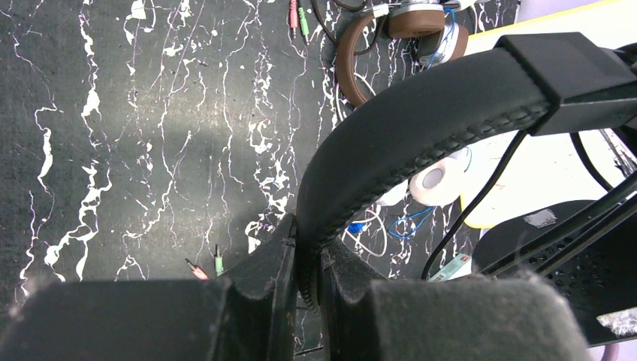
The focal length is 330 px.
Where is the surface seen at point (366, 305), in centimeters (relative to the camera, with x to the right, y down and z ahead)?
(0.6, 1.3, 3.3)

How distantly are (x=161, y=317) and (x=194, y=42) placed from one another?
0.403 metres

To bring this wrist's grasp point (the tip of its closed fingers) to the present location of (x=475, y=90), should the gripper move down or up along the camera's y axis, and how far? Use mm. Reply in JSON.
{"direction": "up", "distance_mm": 40}

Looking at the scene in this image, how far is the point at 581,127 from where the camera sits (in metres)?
0.074

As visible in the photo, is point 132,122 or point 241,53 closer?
point 132,122

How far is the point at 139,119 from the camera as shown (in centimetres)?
35.6

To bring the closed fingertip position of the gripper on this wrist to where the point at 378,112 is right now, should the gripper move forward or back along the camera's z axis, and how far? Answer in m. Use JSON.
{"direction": "back", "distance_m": 0.061}

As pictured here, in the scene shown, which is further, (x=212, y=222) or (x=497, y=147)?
(x=497, y=147)

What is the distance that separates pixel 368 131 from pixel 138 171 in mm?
346

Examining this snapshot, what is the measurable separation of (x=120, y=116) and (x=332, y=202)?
0.342 meters

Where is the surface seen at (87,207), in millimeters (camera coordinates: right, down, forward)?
(-240, 25, 343)

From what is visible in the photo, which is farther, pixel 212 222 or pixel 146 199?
pixel 212 222

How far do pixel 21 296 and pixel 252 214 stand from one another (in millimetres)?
254

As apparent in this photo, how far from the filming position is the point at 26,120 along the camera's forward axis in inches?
12.13

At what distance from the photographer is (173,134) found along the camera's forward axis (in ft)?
1.231

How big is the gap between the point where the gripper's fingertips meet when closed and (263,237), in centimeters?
31.5

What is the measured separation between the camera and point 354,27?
439 millimetres

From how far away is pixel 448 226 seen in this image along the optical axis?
655mm

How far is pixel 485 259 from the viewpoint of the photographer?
0.604ft

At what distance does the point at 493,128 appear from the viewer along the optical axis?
0.236 ft

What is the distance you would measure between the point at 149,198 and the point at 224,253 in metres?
0.117

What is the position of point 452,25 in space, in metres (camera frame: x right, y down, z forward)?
(0.210, -0.237, 0.484)

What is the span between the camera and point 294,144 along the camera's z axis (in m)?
0.456

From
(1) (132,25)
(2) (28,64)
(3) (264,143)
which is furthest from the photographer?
(3) (264,143)

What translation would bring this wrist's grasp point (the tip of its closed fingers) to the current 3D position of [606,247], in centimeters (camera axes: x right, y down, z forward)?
(14.4, 1.3, 0.5)

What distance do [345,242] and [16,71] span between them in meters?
0.448

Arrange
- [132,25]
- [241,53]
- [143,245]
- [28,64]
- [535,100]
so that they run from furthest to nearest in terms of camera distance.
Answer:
[241,53] → [143,245] → [132,25] → [28,64] → [535,100]
